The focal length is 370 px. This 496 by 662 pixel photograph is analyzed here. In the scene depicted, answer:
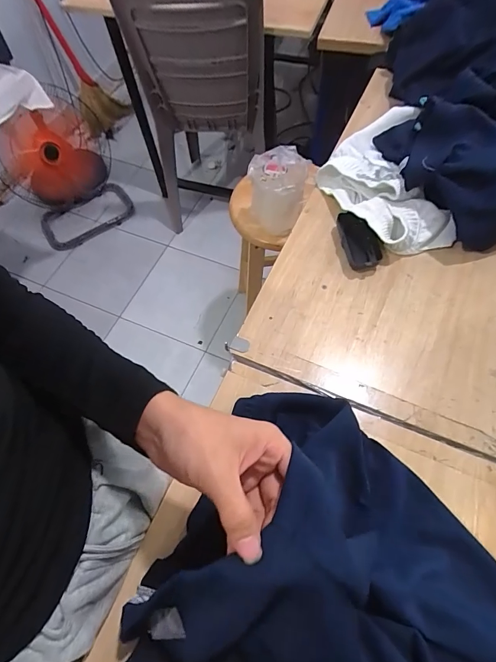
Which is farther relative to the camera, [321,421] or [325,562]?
[321,421]

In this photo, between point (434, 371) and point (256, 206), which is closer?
point (434, 371)

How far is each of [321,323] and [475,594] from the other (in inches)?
14.13

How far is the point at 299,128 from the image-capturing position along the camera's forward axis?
92.95 inches

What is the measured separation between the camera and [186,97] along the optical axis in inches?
54.15

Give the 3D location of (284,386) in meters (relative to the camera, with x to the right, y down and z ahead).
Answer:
(0.050, 0.077, 0.511)

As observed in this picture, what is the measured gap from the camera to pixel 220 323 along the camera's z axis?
5.003 feet

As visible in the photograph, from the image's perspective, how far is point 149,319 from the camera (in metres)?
1.648

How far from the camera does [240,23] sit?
1.092m

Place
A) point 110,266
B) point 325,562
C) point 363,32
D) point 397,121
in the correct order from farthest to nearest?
1. point 110,266
2. point 363,32
3. point 397,121
4. point 325,562

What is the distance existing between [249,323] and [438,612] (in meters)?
0.408

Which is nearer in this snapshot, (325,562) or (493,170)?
(325,562)

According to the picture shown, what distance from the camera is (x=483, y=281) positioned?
0.574 metres

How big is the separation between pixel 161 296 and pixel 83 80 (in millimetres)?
1514

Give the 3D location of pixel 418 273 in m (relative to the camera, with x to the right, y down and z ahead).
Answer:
(0.270, -0.091, 0.591)

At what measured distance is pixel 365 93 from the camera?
0.773m

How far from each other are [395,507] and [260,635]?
0.677 feet

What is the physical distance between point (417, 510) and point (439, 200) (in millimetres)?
465

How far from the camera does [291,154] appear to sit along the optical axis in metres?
0.826

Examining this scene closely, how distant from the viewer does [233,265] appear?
163.8 cm

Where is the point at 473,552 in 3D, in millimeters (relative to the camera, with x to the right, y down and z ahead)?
(248, 245, 400)

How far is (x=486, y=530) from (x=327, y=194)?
55.6 cm

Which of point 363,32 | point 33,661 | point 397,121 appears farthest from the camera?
point 363,32
